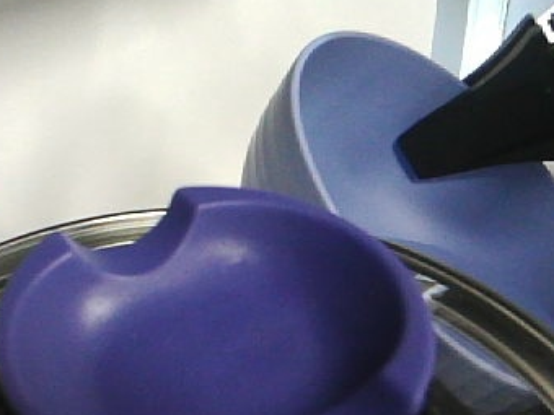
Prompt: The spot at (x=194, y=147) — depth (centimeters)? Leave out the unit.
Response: 52.8

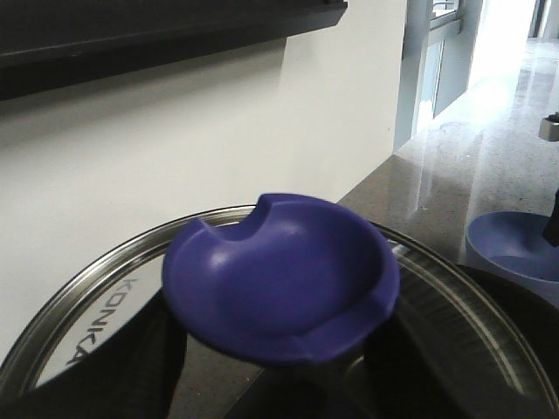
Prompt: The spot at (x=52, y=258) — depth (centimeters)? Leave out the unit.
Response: 31.5

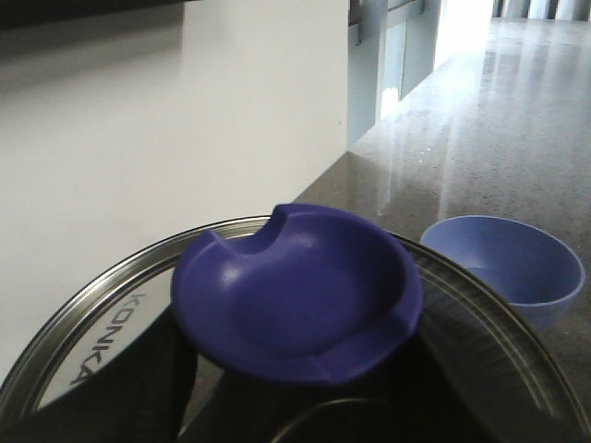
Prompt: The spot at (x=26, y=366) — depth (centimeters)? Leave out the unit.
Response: 15.4

